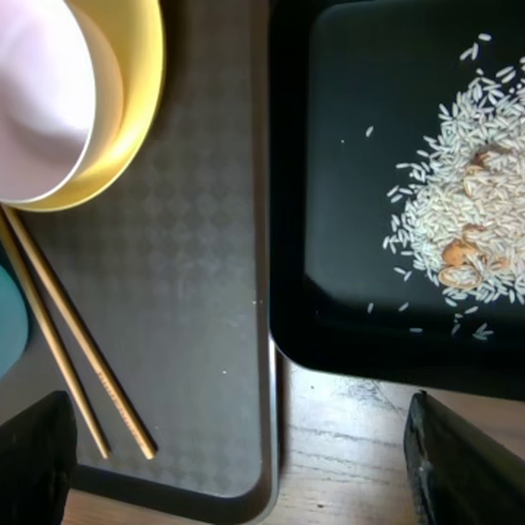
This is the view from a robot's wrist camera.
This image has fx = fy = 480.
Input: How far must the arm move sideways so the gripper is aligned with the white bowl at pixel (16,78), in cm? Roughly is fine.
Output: Probably 14 centimetres left.
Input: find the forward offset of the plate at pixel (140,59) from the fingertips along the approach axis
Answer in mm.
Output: 205 millimetres along the approach axis.
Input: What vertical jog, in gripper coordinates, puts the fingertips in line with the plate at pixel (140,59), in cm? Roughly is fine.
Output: It's 6 centimetres up.
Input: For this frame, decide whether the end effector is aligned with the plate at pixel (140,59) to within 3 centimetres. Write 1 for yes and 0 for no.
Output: 0
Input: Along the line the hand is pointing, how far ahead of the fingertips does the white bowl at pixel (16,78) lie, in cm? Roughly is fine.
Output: Approx. 24 centimetres.
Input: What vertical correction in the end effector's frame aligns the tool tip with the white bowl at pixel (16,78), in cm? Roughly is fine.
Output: Move the gripper 5 centimetres up.
